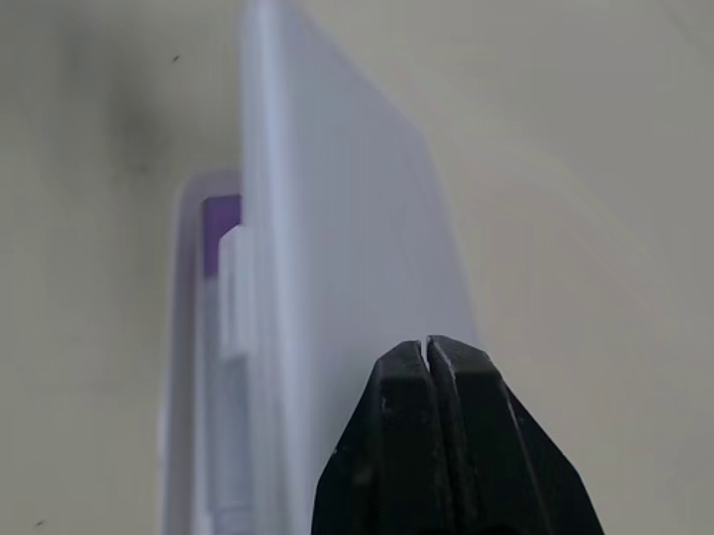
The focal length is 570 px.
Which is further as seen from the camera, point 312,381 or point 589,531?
point 312,381

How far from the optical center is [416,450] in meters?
0.06

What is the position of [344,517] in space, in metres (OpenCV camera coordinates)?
(-0.001, 0.027, 0.060)

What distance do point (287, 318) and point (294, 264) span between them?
1.2cm

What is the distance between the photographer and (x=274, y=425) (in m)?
0.09

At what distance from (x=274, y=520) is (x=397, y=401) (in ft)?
0.10

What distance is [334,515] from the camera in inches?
2.37

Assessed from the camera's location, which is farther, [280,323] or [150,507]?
[150,507]

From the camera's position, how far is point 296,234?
11.1 cm

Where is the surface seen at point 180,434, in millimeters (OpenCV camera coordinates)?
(-59, 56, 187)

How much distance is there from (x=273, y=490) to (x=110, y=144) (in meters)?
0.22

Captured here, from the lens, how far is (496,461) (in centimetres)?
6.1

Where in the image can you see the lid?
[339,210]

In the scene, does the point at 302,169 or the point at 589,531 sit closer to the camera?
the point at 589,531

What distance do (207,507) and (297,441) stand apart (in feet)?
0.35

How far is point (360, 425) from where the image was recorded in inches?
2.69

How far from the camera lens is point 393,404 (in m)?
0.07

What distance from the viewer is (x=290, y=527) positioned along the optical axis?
0.265 ft
